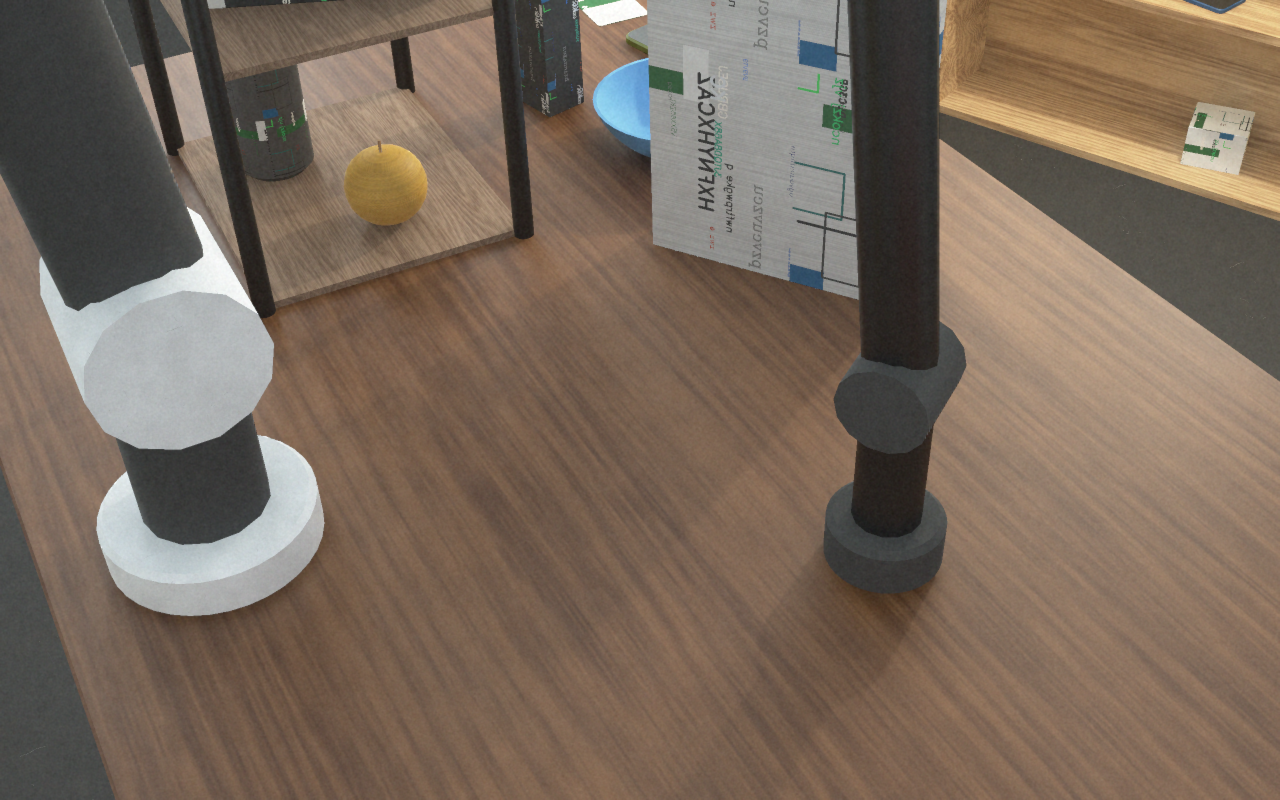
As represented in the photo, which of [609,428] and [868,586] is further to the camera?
[609,428]

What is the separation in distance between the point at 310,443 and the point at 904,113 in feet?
1.578

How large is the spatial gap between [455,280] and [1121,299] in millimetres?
489

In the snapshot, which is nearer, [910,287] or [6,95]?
[6,95]

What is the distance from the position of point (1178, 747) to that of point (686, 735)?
0.852 feet

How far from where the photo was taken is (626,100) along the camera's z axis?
1314 millimetres

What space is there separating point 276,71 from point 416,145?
0.143 m

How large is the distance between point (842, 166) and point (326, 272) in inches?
15.45

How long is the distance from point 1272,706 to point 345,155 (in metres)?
0.829

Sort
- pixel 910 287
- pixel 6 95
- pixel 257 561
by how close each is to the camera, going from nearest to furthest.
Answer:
pixel 6 95 → pixel 910 287 → pixel 257 561

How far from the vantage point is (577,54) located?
4.332 ft

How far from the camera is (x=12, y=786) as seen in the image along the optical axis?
1784 mm

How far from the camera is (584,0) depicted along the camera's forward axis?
1506 millimetres

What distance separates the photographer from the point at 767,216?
1.114 m

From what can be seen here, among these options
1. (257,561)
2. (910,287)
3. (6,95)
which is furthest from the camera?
(257,561)

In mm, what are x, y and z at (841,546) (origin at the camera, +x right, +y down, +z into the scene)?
(117, 85, 891)

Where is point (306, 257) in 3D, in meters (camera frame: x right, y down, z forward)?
(-0.254, -0.108, 1.171)

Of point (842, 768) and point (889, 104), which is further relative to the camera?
point (842, 768)

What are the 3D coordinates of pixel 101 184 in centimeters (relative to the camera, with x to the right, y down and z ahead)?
(-25.9, -10.4, 73.9)

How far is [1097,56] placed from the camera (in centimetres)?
284.5

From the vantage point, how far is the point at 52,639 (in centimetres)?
195.5

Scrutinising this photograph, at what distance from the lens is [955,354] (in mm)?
834

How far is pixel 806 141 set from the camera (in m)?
1.060
